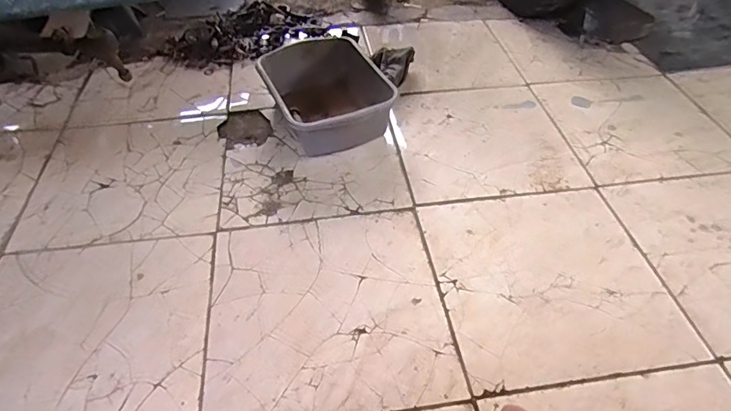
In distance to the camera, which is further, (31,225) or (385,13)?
(385,13)

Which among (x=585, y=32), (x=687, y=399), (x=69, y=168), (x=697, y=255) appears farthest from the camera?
(x=585, y=32)

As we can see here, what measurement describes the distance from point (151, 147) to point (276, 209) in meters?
0.38

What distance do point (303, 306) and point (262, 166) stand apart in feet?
1.30

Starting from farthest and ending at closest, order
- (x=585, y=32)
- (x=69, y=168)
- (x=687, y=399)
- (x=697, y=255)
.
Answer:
(x=585, y=32) > (x=69, y=168) > (x=697, y=255) > (x=687, y=399)

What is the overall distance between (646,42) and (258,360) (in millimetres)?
1411

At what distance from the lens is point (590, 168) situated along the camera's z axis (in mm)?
1069

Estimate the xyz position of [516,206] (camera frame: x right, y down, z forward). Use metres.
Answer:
(0.314, 0.002, 0.996)

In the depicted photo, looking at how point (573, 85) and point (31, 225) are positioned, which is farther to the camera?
point (573, 85)

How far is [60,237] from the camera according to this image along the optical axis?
95.8cm

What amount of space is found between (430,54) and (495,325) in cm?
87.8

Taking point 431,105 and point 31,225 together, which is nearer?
point 31,225

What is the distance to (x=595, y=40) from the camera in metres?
1.47

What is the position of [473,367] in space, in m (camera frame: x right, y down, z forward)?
(0.171, 0.256, 0.755)

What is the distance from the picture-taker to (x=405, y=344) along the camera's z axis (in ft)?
2.58

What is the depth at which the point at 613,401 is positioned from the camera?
72.0 centimetres

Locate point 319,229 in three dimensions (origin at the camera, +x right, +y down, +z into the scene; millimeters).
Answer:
(-94, 49, 971)

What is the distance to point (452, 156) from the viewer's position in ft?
3.61

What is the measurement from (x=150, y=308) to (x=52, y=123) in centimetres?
65.9

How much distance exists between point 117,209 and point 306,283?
453 millimetres

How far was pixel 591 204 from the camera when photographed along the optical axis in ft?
3.28

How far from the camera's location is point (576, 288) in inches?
33.87

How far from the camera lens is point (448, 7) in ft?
5.40
